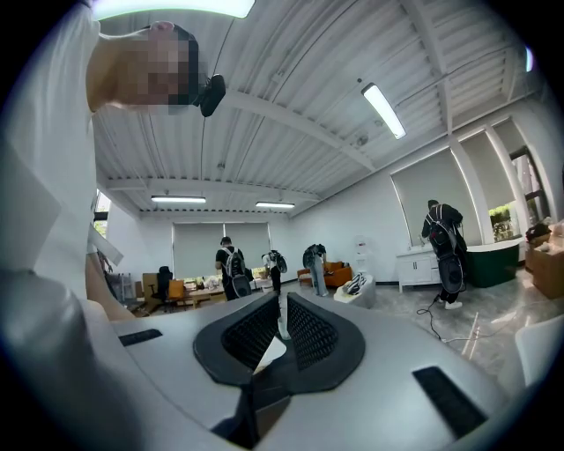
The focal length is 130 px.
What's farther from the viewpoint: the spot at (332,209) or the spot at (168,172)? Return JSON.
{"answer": "spot at (332,209)"}
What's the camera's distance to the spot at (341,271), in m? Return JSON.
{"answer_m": 3.23}
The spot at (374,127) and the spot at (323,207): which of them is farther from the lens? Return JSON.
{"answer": "spot at (323,207)"}
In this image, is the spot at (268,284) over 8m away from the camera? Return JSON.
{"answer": false}
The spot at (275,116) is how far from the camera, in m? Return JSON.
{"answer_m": 1.30}
